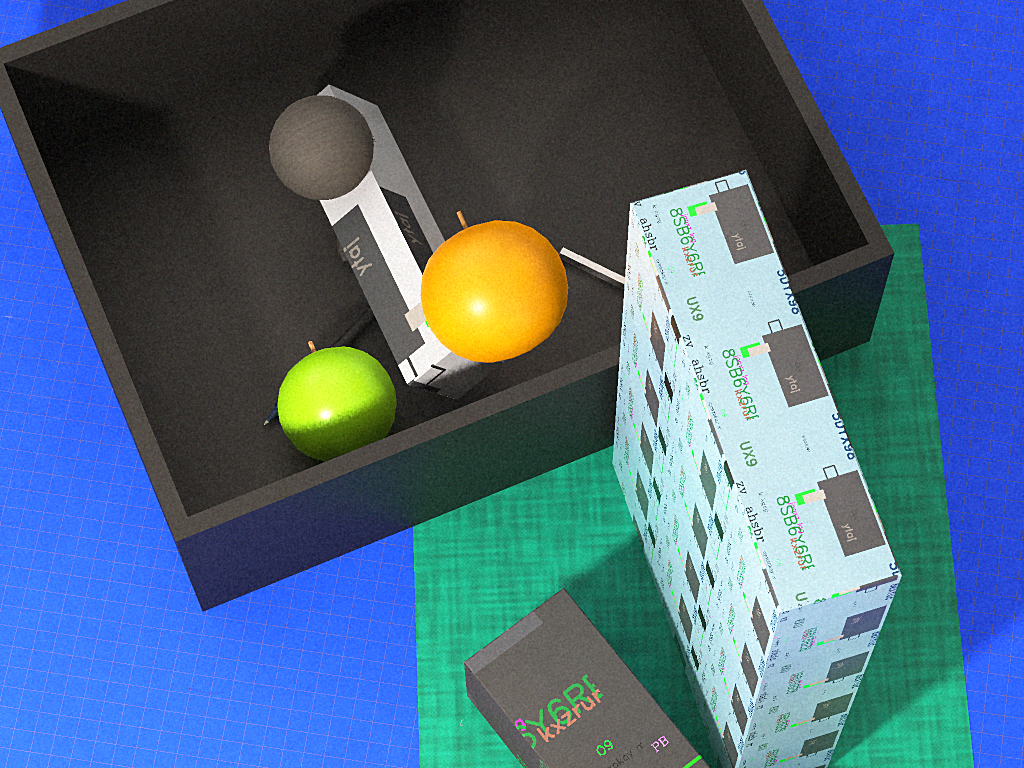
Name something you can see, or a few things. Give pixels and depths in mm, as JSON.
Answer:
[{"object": "ball", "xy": [321, 147], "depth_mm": 1510}]

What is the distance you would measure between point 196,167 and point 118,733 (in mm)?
334

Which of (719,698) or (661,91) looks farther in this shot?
(661,91)

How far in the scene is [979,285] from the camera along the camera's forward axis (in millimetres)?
1599

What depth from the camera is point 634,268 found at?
1290mm

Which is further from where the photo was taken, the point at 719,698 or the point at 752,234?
the point at 719,698

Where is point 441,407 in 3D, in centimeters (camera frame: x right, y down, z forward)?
(-3.9, 1.3, 157.1)

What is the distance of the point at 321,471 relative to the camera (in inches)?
56.42

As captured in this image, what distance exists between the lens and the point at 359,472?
1439mm

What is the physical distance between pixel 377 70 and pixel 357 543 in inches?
11.49

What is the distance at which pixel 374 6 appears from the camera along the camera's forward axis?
1630 mm

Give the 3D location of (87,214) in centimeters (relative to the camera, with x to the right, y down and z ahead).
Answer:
(-24.2, -9.7, 161.6)

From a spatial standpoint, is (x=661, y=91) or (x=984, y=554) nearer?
(x=984, y=554)

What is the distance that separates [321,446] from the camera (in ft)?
4.975

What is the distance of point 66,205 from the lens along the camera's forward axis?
5.311ft

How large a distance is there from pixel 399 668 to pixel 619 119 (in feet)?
1.145

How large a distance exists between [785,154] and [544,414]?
0.216 m

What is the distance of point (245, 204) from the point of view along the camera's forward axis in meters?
1.618
